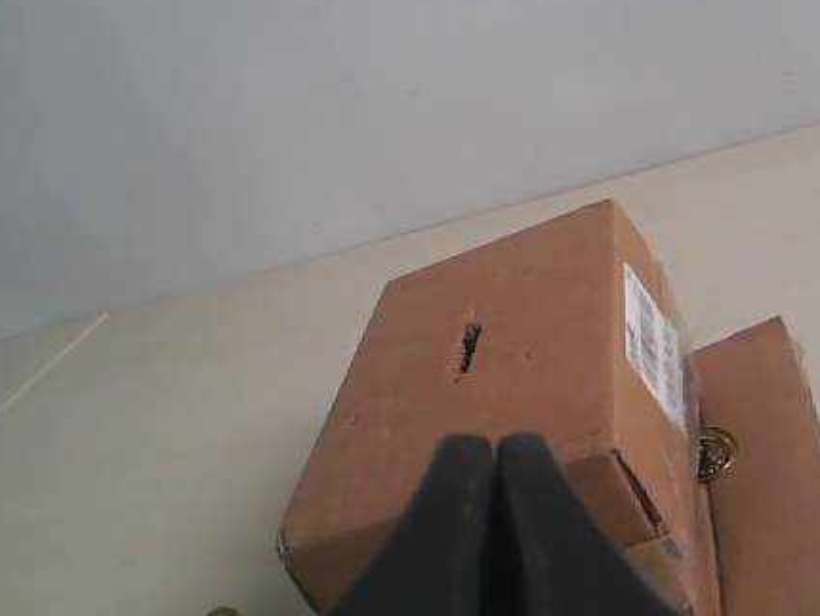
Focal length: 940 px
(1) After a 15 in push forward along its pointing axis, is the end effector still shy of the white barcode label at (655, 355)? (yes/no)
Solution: No.
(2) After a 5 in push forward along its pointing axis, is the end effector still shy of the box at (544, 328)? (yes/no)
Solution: Yes.
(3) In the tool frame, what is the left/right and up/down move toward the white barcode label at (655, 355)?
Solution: Go 70 mm right and 103 mm down.
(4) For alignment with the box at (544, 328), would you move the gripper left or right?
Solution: Right!
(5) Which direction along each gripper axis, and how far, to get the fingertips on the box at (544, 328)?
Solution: Go 25 mm right, 91 mm down and 239 mm forward.
